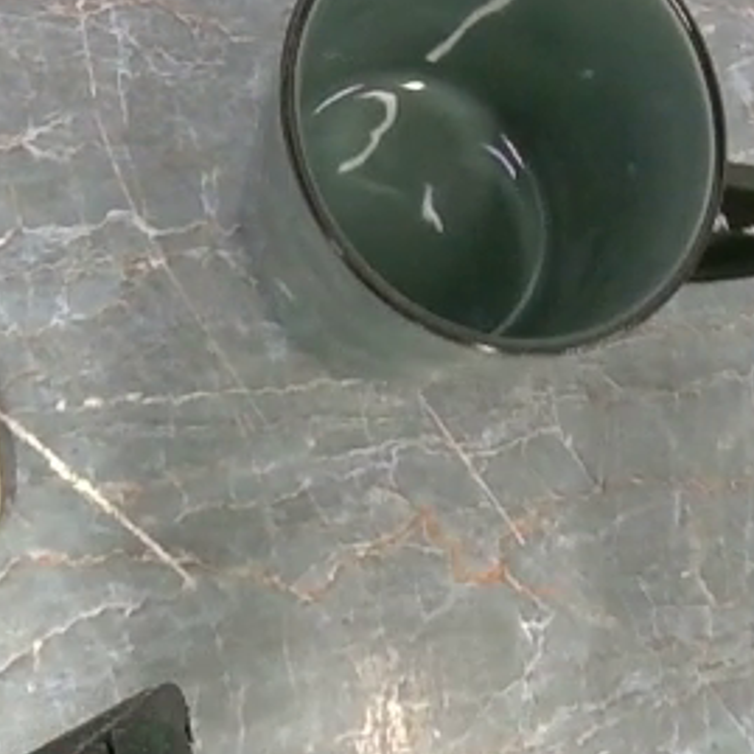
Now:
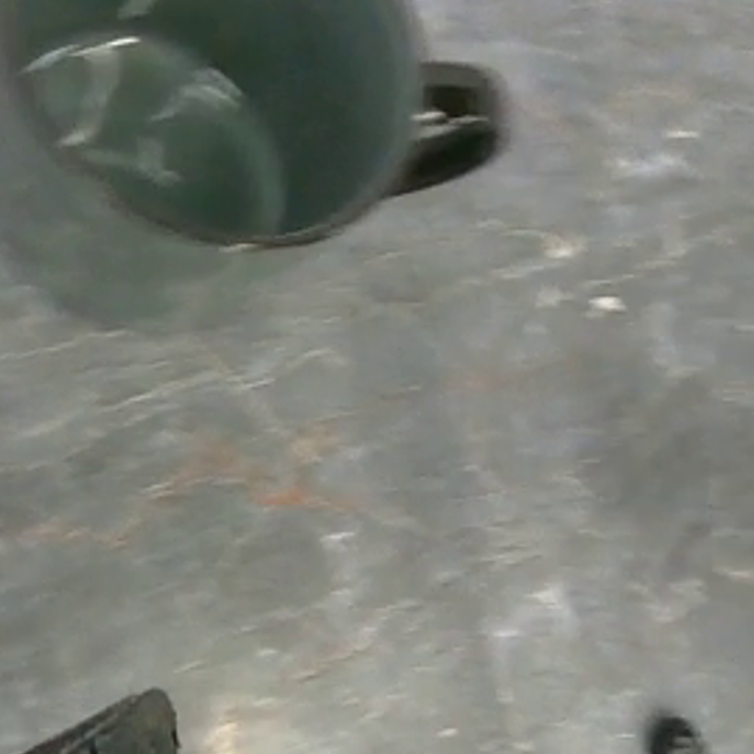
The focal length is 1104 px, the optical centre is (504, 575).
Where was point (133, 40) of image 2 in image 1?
[424, 86]
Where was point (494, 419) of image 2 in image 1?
[721, 526]
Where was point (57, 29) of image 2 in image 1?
[356, 66]
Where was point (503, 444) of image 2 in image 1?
[724, 554]
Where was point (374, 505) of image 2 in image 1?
[575, 599]
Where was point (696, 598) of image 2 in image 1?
out of view
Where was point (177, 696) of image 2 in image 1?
out of view
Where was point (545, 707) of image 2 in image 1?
out of view
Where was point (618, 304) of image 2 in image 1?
out of view
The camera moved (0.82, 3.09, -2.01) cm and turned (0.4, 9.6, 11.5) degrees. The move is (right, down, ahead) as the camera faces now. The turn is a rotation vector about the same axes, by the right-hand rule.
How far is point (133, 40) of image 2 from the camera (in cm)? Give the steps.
Match in image 1: (424, 86)
Lens distortion: small
Without the rotation = (424, 86) rotated by (-0.4, -9.6, -11.5) degrees = (136, 124)
Parallax in y = 124 − 40 = 84 px
Pixels from centre = 124 − 575 = -451 px
Depth = (focal length × move down − pixels from centre × move ahead) / parallax = (1104 × 3.09 − (-451) × (-2.01)) / 84 = (3411.36 − 906.51) / 84 = 2504.85 / 84 = 29.8 cm
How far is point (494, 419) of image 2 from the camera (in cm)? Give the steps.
Match in image 1: (721, 526)
Lens distortion: small
Without the rotation = (721, 526) rotated by (-0.4, -9.6, -11.5) degrees = (521, 511)
Parallax in y = 511 − 419 = 92 px
Pixels from centre = 511 − 575 = -64 px
Depth = (focal length × move down − pixels from centre × move ahead) / parallax = (1104 × 3.09 − (-64) × (-2.01)) / 92 = (3411.36 − 128.64) / 92 = 3282.72 / 92 = 35.7 cm
